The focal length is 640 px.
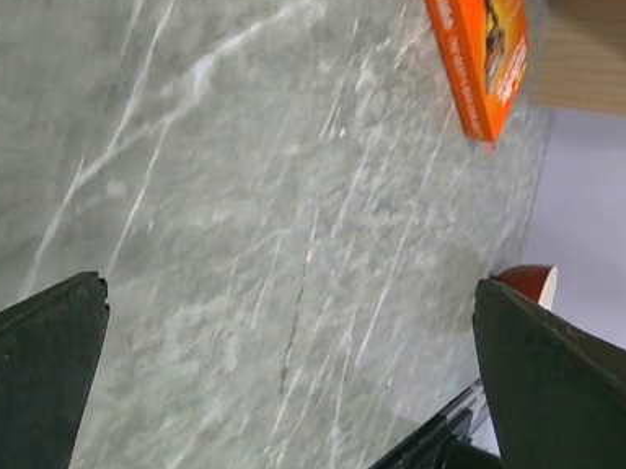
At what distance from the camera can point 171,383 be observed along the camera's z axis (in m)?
0.27

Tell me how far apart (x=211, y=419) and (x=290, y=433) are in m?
0.09

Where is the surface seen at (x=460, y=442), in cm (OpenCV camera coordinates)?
(16.0, 22.5, 69.5)

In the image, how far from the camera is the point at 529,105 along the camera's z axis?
69.8 cm

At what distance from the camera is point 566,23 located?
2.240 feet

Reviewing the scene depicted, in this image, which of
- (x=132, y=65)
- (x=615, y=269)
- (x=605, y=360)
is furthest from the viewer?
(x=615, y=269)

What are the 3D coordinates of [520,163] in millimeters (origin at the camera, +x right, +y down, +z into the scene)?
(240, -82, 734)

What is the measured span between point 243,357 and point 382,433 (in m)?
0.26

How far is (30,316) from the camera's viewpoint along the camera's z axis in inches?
4.43

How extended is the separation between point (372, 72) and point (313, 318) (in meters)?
0.14

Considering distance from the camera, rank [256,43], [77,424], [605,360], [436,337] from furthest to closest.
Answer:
[436,337] > [256,43] > [77,424] > [605,360]

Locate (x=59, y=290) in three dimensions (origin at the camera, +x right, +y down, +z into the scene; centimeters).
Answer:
(-5.2, 1.1, 13.0)

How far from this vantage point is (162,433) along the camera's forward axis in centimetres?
27.4

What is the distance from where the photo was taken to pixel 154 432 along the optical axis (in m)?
0.27

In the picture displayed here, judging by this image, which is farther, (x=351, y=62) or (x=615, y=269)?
(x=615, y=269)

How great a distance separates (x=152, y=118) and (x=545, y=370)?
16.5 centimetres

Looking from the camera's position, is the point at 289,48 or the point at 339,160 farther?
the point at 339,160

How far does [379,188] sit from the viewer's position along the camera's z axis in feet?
1.33

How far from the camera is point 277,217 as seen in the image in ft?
1.02

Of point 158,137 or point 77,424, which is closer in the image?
point 77,424

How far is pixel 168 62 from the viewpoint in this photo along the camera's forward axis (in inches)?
8.82

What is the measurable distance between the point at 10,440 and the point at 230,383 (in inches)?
8.27

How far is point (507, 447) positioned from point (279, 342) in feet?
0.74
